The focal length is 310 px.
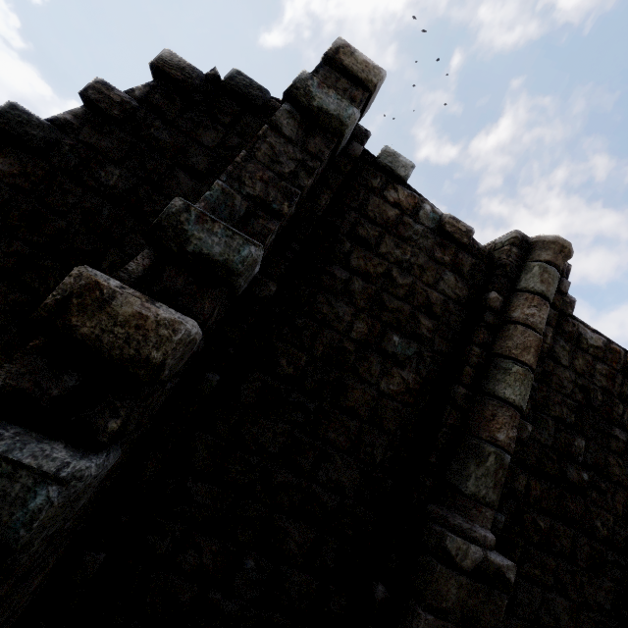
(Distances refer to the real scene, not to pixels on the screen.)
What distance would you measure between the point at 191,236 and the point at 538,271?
206 inches

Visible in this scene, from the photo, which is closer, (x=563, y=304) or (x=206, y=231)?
(x=206, y=231)

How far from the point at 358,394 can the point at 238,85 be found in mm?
4904

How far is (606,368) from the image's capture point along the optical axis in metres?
5.70

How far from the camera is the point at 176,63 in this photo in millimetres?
4512

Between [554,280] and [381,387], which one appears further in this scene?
[554,280]

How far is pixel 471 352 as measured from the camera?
471cm

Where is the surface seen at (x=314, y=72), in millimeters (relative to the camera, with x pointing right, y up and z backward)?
(6, 3045, -3953)

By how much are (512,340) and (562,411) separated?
73.6 inches

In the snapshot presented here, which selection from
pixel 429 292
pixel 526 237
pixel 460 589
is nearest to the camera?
pixel 460 589

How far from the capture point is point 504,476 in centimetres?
410

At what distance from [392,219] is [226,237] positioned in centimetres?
331

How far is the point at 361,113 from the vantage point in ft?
14.6

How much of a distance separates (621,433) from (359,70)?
725 centimetres

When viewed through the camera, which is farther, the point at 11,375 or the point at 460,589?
the point at 460,589

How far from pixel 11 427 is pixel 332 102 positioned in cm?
418

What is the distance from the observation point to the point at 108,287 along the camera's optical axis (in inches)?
75.9

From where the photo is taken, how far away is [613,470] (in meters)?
5.29

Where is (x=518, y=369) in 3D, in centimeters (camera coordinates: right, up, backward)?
(291, -79, -446)

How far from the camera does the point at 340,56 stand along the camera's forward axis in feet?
13.3

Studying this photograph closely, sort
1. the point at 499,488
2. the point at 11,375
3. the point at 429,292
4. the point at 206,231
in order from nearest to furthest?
the point at 11,375
the point at 206,231
the point at 499,488
the point at 429,292

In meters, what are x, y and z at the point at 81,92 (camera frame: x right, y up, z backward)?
(-3.02, 2.88, -4.09)

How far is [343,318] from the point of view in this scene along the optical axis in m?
4.57
